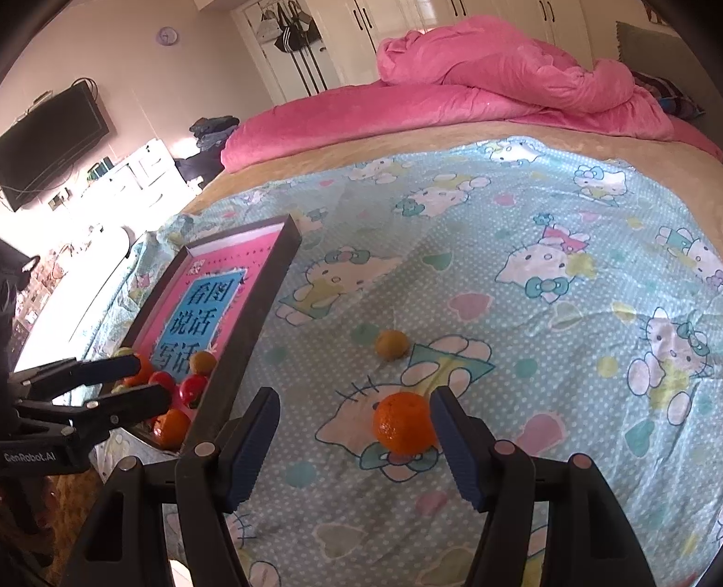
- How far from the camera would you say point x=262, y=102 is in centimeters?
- The depth is 255.8 cm.
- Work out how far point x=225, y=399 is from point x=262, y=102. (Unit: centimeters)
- 340.5 cm or so.
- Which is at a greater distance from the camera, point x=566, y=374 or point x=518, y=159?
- It's point x=518, y=159.
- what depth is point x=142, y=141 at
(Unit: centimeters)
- Approximately 132.0 cm.
